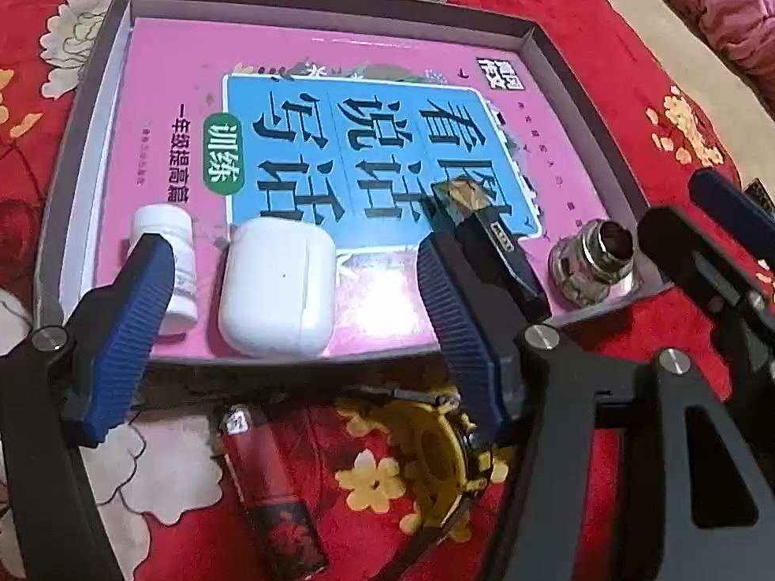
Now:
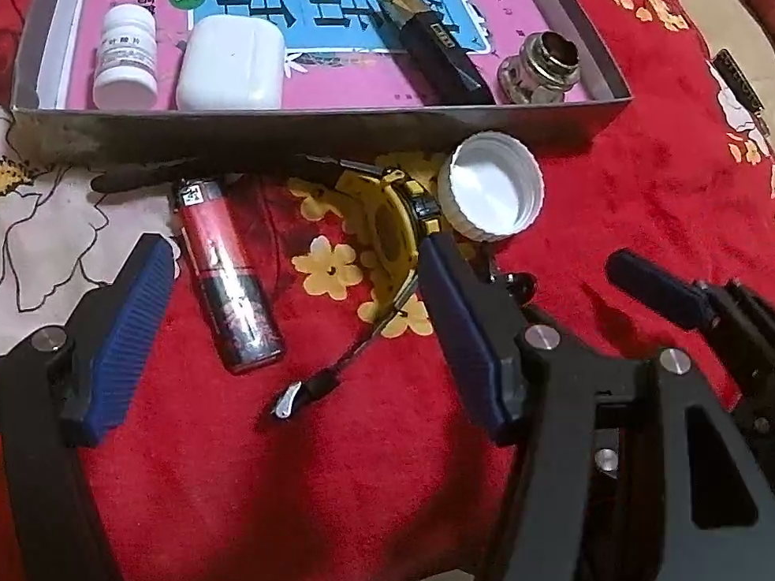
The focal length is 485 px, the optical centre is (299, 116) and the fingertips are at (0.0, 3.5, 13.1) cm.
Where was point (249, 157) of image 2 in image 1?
[296, 385]
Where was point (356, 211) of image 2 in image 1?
[402, 427]
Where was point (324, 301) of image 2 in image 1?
[367, 515]
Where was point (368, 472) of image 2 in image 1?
out of view
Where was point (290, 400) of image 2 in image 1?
out of view
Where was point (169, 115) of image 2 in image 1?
[217, 363]
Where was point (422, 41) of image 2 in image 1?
[478, 239]
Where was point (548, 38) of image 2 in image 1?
[606, 229]
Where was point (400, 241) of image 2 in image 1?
[450, 468]
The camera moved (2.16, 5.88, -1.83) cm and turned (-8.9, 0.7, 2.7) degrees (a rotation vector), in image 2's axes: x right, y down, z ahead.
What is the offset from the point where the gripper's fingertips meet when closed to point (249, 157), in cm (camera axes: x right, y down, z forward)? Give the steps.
Match in image 1: (296, 385)
Lens distortion: too large to triangulate
Depth by eye: about 19.7 cm
Right of the camera = (x - centre x) * depth / focal length = (249 - 299) * 19.7 / 485 = -2.0 cm
Down from the camera = (y - centre y) * depth / focal length = (157 - 116) * 19.7 / 485 = 1.7 cm
Offset = (right, down, depth) - fingertips = (-2.0, 1.7, 19.7) - (0.0, 3.5, 13.1) = (-2.0, -1.8, 6.6) cm
If I closed now, would that point be between the fingertips? no
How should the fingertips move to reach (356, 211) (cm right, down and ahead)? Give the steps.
Match in image 1: (402, 427)
Lens distortion: too large to triangulate
Depth by eye: about 20.5 cm
Right of the camera = (x - centre x) * depth / focal length = (356 - 299) * 20.5 / 485 = 2.4 cm
Down from the camera = (y - centre y) * depth / focal length = (211 - 116) * 20.5 / 485 = 4.0 cm
Offset = (right, down, depth) - fingertips = (2.4, 4.0, 20.5) - (0.0, 3.5, 13.1) = (2.4, 0.5, 7.4) cm
If I closed now, would that point be between the fingertips? no
